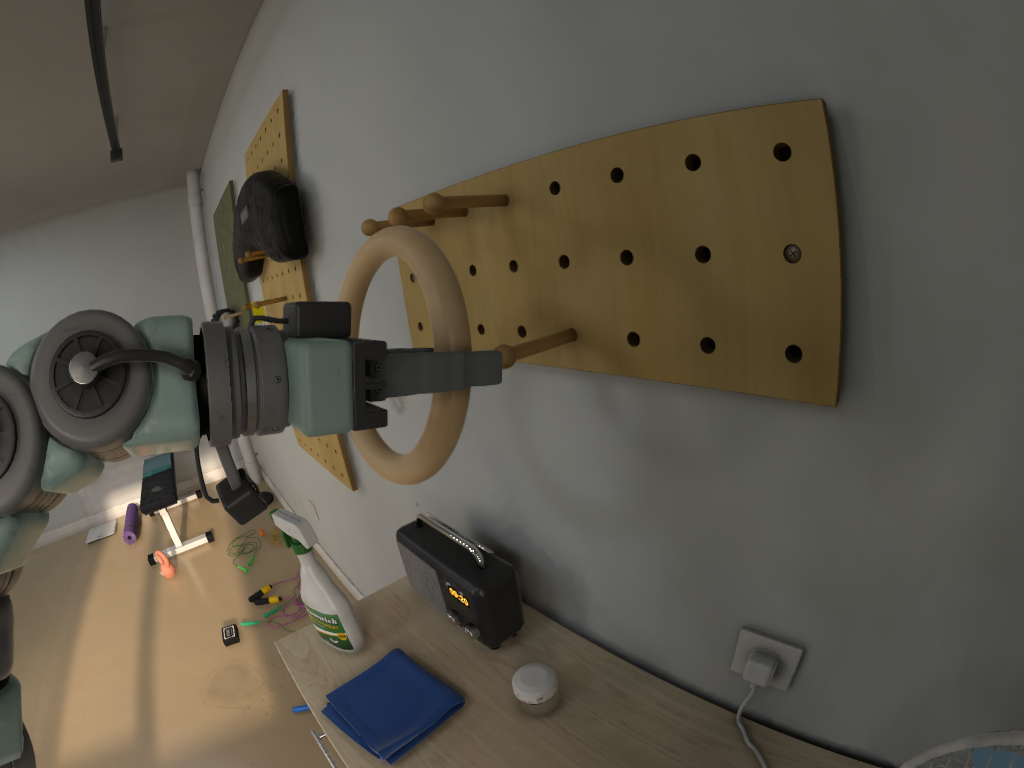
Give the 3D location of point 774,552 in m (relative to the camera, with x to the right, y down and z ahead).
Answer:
(0.273, 0.176, 0.404)

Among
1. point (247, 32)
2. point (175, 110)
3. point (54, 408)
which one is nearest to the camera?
point (54, 408)

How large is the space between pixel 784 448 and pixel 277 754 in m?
1.818

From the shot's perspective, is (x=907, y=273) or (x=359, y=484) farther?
(x=359, y=484)

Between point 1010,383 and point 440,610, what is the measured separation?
2.733 feet

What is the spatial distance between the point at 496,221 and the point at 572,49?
0.226 metres

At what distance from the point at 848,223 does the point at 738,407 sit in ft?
0.654

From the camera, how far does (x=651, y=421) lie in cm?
48.6

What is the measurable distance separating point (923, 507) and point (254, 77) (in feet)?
6.833

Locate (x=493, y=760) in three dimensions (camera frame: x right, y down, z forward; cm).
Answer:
(-2.4, 49.4, 46.2)

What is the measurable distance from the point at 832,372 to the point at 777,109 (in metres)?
0.209

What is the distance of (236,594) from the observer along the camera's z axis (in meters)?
2.012

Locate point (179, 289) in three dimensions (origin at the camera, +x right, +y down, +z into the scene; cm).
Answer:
(-279.3, -79.4, 311.2)

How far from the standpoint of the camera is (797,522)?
1.240 feet

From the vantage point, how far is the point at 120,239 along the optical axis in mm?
2673

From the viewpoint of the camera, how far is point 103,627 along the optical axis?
1599mm

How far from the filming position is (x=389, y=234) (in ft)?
1.205

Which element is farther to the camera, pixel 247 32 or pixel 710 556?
pixel 247 32

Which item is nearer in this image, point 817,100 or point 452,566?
point 817,100

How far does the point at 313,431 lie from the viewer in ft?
0.696

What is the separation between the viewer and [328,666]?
2.096 ft

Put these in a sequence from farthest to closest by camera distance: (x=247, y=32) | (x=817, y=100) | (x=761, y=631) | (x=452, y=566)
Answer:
(x=247, y=32) → (x=452, y=566) → (x=761, y=631) → (x=817, y=100)

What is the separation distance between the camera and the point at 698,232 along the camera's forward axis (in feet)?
1.164
